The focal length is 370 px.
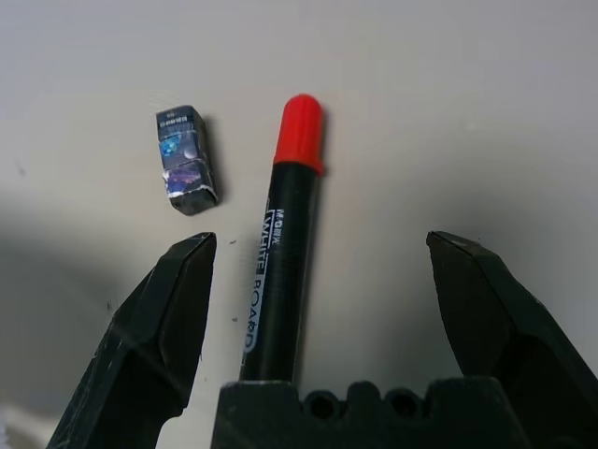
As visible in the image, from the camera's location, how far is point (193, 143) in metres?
0.140

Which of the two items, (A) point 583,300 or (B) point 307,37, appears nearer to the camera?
(A) point 583,300

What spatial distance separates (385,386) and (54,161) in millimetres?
167

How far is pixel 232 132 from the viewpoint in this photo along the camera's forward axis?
0.517 ft

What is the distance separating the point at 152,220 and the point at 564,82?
0.175 metres

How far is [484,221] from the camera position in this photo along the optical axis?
5.38 inches

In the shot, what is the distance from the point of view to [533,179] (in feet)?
0.449

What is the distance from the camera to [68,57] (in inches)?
7.17

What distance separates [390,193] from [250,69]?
84 millimetres

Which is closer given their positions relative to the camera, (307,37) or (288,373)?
(288,373)

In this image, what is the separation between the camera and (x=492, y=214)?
0.136m

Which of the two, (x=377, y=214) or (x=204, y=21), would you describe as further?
(x=204, y=21)

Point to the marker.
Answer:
(285, 243)

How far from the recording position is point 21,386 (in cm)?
13.7

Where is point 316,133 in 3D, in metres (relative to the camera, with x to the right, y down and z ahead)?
(0.009, -0.036, 0.144)

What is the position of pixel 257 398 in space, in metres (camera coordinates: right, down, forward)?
(-0.006, 0.030, 0.063)

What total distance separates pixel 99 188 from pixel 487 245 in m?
0.158

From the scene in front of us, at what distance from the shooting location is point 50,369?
0.452ft
